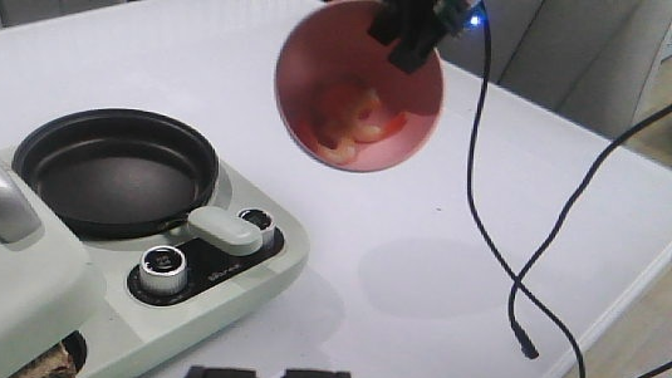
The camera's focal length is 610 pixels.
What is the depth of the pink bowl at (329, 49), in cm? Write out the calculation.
True size ≈ 12.6 cm
Opposite edges: (293, 32), (420, 146)
Apparent size = √((420 - 293)² + (146 - 32)²) = 171 px
Distance from the camera = focal length · true size / apparent size = 610 · 12.6 / 171 = 44.9 cm
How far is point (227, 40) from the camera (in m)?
0.897
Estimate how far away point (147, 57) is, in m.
0.832
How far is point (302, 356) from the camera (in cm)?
48.8
